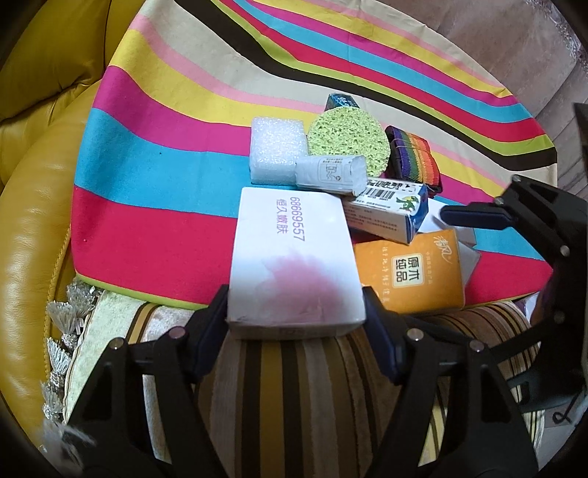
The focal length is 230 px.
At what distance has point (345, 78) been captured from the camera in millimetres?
315

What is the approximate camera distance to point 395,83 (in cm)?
36.0

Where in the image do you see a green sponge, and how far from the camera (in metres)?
[349,141], 0.189 metres

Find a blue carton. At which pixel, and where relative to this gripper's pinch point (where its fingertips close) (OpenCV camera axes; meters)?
[389, 213], offset (0.056, -0.046, -0.002)

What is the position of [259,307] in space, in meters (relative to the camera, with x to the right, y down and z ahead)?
(-0.016, 0.032, 0.092)

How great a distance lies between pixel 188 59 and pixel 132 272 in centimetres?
22.5

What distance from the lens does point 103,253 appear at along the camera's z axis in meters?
0.127

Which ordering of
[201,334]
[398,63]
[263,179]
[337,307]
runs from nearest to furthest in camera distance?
[201,334] < [337,307] < [263,179] < [398,63]

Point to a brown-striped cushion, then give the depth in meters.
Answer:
[294,386], 0.089 meters

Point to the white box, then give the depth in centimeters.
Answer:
(290, 253), 11.2 centimeters

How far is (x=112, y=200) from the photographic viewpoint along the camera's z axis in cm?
14.1

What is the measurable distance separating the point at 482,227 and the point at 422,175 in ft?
0.290

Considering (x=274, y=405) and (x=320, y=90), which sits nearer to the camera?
(x=274, y=405)

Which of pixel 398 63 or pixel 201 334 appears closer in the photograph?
pixel 201 334

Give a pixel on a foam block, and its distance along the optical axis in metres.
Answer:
(275, 147), 0.171 metres

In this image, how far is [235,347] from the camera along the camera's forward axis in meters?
0.104

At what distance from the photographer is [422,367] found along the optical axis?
0.056 m

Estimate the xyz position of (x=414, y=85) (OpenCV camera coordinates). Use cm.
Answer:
(26.3, -32.6, 37.9)

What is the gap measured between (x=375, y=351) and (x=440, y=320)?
117 mm

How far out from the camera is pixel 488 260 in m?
0.212

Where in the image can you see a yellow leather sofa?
(33, 220)

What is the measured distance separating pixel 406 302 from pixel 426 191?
72 millimetres

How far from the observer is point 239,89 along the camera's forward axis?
22.8cm
